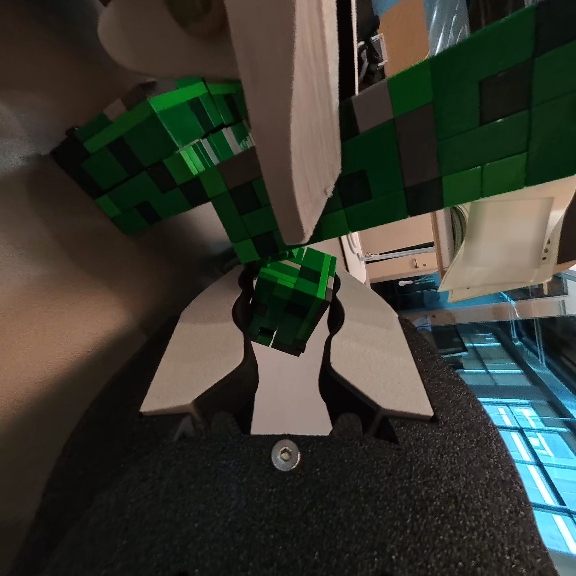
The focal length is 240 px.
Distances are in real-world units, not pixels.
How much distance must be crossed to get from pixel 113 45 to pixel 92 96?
5.4 cm

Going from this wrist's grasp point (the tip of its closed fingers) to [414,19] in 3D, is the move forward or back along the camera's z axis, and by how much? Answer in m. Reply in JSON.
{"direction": "forward", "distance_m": 1.217}

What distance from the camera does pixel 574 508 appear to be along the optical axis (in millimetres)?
3227

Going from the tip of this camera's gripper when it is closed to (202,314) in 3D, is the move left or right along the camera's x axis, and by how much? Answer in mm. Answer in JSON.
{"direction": "left", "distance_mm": 33}

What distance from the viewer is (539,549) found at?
0.136 ft

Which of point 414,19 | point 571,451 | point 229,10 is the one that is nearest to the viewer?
point 229,10

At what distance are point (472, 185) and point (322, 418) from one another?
23.9 centimetres

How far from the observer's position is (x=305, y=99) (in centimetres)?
4.6

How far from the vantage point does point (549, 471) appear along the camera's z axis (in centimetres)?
369.8

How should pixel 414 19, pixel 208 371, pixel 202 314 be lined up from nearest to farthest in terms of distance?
1. pixel 208 371
2. pixel 202 314
3. pixel 414 19

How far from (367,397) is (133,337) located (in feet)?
0.297

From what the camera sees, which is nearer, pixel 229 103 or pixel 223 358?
pixel 223 358

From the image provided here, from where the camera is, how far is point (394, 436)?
0.187 ft

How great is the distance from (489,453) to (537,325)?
6314mm

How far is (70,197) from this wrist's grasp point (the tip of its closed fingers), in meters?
0.099

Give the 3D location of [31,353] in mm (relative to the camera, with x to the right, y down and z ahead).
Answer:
(-76, 20, 72)

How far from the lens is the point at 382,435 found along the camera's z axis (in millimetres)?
63

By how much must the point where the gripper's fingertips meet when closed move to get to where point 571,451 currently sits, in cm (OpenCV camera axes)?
(443.6, 257.4, 363.7)

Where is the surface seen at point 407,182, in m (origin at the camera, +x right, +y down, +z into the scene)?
(0.030, -0.027, 0.061)

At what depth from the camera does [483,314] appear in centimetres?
327.5

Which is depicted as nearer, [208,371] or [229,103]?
[208,371]

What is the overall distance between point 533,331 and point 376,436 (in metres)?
6.945

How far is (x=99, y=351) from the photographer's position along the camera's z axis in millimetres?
87

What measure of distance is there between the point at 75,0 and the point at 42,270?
0.377 ft

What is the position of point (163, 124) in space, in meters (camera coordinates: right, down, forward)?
(-0.036, -0.047, 0.069)

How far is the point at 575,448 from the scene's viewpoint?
376.9 cm
